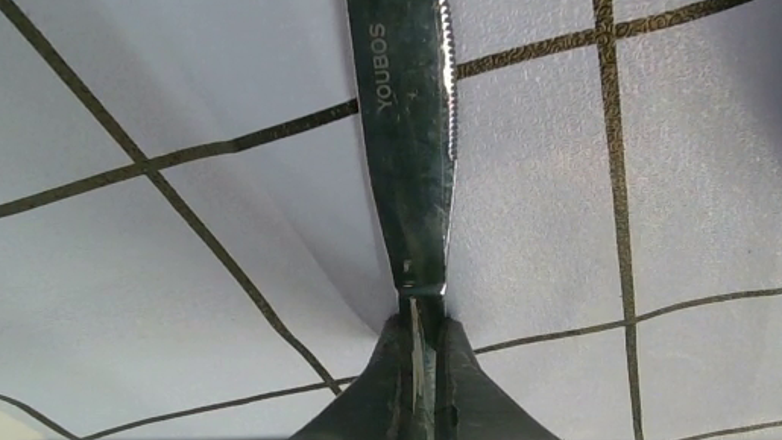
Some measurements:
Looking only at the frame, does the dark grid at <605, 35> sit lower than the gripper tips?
No.
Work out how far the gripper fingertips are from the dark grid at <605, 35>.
~0.083 m.
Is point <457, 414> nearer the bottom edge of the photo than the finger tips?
Yes.
